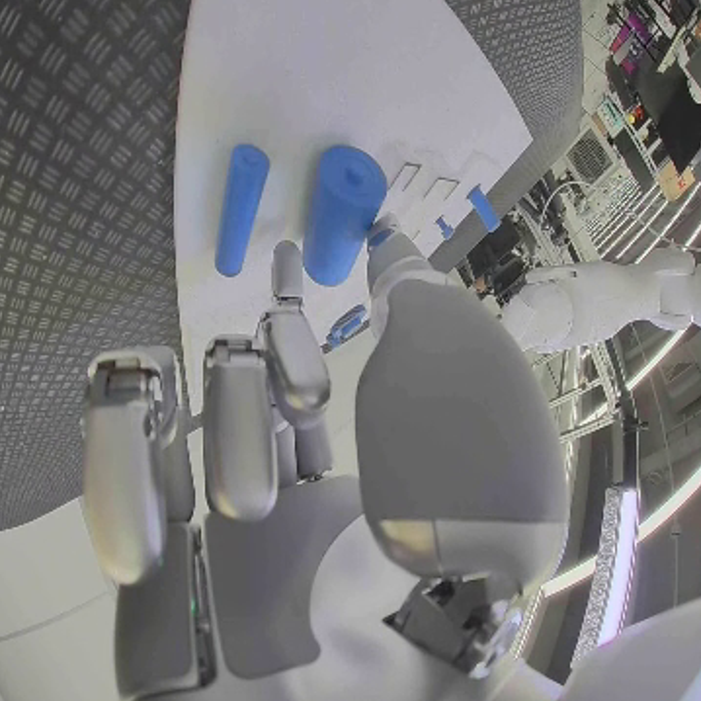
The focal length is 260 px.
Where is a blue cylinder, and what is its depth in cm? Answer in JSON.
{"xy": [248, 168], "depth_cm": 8.8}
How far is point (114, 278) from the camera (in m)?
0.099
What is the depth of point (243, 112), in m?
0.079
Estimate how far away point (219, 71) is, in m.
0.063
